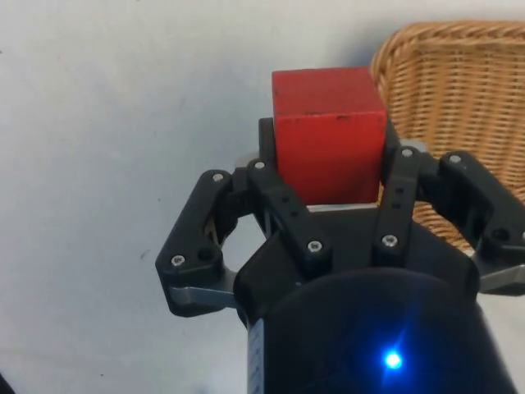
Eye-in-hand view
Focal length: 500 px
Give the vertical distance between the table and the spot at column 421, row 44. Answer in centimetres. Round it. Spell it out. six centimetres
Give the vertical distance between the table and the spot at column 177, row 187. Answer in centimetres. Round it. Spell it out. zero centimetres
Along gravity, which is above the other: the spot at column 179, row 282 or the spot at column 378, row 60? the spot at column 179, row 282
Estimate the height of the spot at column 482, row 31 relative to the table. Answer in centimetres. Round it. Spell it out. six centimetres
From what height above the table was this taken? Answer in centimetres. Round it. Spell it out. thirty-seven centimetres
